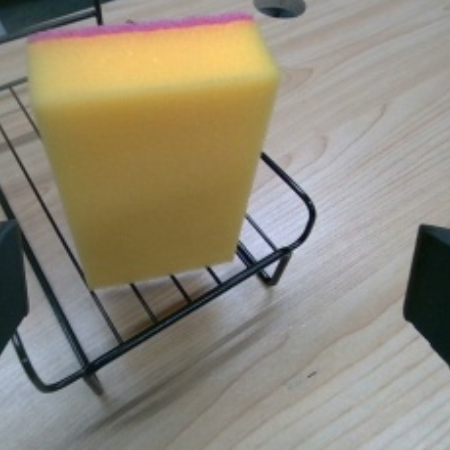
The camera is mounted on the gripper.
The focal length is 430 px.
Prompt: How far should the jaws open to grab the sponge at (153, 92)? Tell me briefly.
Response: Maybe 6.7 cm.

